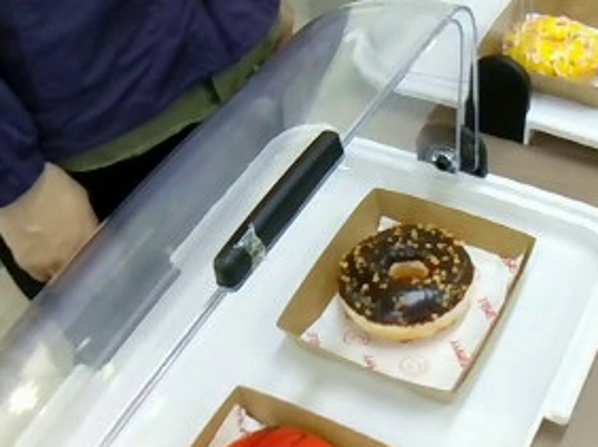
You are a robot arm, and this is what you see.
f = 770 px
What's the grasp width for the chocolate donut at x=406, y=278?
About 3.6 in, judging by the image.
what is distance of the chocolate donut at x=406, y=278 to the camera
About 20.3 in.
